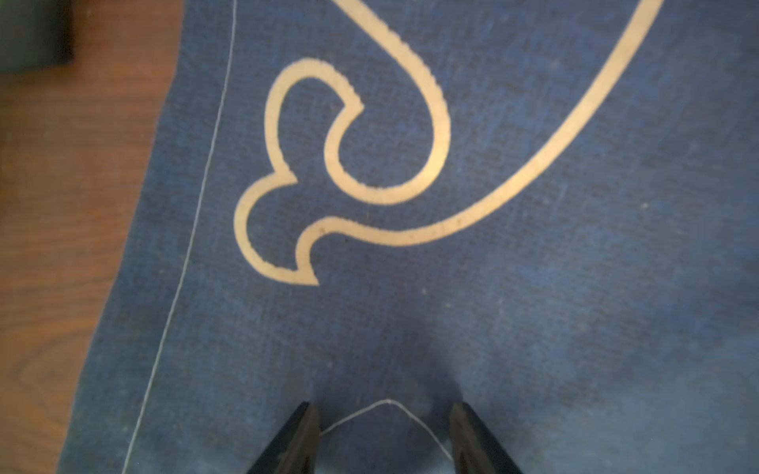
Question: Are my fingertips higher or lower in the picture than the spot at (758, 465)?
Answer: higher

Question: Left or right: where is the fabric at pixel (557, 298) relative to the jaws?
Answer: right

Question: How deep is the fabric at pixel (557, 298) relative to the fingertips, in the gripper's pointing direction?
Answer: roughly 0.5 centimeters

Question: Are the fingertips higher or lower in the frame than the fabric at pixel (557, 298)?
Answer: lower

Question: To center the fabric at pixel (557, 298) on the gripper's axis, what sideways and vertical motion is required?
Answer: 5.6 centimeters to the right, 3.7 centimeters up

